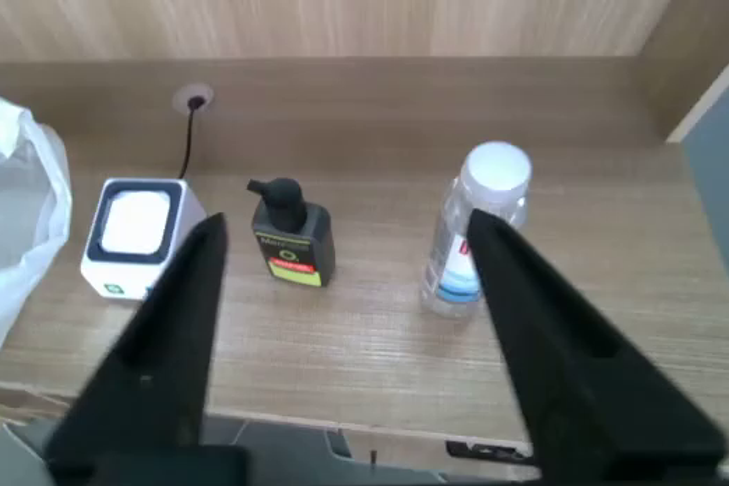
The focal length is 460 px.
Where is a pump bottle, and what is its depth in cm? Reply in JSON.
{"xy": [288, 245], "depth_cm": 40.2}
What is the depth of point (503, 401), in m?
0.415
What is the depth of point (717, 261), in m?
0.466
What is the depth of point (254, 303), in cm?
48.0
